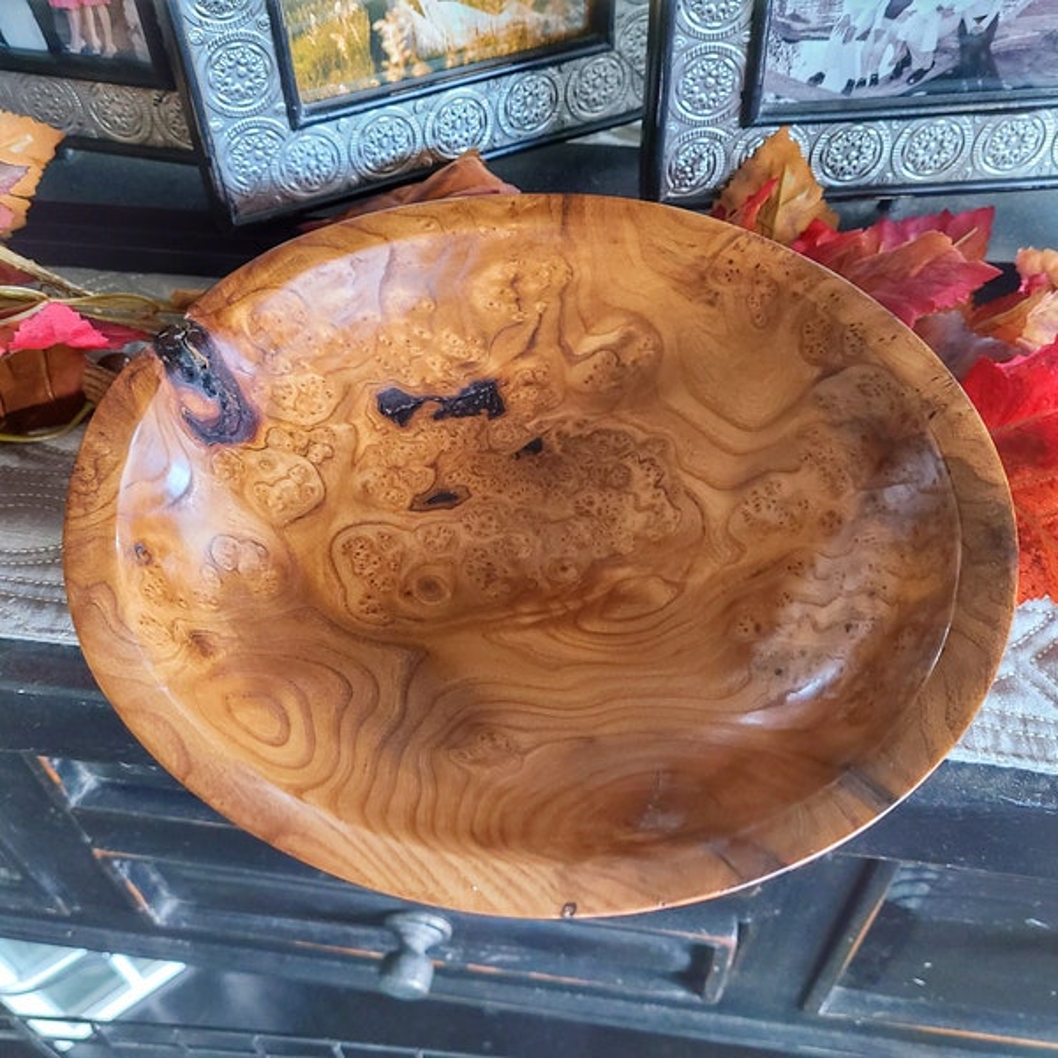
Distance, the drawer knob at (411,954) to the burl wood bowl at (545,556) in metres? About 0.288 m
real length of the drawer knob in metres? About 0.044 m
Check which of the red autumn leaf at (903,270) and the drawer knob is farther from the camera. The drawer knob
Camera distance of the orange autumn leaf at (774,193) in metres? About 0.661 m
